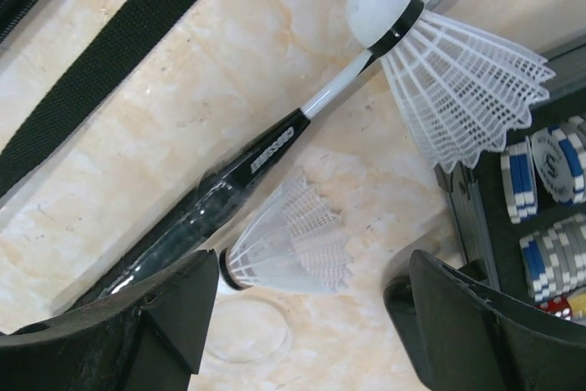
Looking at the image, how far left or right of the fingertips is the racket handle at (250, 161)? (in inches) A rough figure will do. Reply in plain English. To be in line with the racket handle at (250, 161), the fingertips should slide 1 in left.
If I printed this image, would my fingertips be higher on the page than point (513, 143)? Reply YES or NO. NO.
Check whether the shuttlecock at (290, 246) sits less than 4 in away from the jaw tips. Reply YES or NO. YES.
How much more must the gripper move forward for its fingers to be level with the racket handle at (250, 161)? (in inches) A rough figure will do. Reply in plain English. The gripper's remaining advance to be level with the racket handle at (250, 161) is 2 in.
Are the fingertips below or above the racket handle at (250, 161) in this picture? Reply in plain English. The fingertips appear below the racket handle at (250, 161) in the picture.
